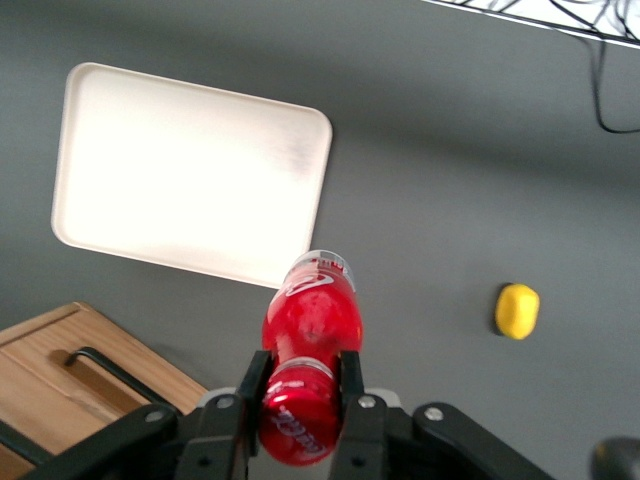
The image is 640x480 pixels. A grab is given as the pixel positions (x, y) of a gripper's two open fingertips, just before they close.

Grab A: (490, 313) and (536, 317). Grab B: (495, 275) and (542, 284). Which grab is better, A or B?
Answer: A

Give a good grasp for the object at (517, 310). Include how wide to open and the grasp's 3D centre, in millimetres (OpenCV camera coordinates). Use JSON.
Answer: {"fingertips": [[485, 314], [544, 302]], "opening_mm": 88, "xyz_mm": [284, 102, 572]}

